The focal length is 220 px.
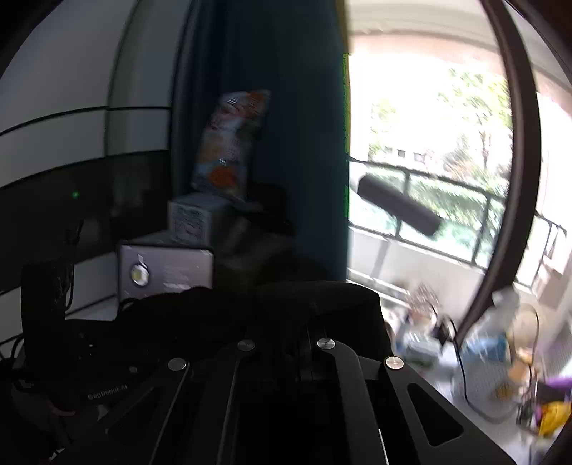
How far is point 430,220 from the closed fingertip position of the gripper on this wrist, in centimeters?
26.1

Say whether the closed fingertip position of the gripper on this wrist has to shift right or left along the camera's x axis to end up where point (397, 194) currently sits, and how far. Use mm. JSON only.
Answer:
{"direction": "right", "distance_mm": 168}

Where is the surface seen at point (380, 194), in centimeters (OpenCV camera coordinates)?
(14.7, -7.6, 30.2)

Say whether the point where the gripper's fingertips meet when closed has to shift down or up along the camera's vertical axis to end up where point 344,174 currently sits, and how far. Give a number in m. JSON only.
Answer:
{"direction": "up", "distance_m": 0.155}

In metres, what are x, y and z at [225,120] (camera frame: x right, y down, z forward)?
(-0.145, -0.320, 0.489)

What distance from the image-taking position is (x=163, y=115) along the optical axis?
46.9 centimetres

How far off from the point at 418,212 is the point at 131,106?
2.280 feet

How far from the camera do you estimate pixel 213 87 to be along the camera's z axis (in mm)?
518

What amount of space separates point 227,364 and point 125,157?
0.618m

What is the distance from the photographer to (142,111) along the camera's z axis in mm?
428

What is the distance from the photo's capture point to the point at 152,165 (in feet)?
1.678

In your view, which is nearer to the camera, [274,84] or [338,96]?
[338,96]

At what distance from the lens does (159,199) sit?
554 millimetres

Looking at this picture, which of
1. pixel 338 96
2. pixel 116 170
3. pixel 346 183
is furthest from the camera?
pixel 116 170

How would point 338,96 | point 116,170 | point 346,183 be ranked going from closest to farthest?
point 338,96 → point 346,183 → point 116,170

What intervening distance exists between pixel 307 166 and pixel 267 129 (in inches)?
8.79

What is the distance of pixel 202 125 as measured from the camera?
20.95 inches

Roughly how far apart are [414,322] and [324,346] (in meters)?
0.386

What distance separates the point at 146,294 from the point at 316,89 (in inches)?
20.16

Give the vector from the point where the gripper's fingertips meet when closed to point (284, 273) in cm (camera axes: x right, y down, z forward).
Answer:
(0.2, 2.5, 34.0)

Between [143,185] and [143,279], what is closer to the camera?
[143,279]

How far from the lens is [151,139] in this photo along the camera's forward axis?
479 millimetres

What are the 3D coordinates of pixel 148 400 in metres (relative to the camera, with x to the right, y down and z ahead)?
(-0.043, 0.050, 0.048)

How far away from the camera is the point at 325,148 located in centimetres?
34.9

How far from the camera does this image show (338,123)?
0.311 metres

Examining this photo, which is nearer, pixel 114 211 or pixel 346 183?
pixel 346 183

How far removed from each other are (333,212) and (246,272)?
206mm
